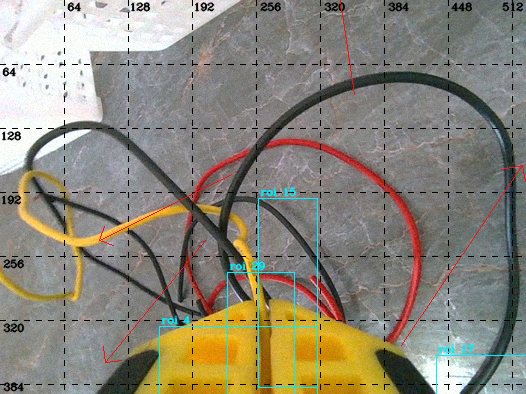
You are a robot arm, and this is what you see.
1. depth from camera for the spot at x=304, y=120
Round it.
Maybe 17 centimetres.
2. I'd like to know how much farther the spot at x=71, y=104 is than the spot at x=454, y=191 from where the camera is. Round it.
Something like 10 centimetres.
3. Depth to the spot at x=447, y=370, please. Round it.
14 centimetres, roughly.
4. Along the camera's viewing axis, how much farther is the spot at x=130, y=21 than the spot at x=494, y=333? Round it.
About 3 centimetres further away.
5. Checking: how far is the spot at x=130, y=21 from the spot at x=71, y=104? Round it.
About 11 centimetres apart.
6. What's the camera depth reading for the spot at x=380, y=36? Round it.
Approximately 14 centimetres.
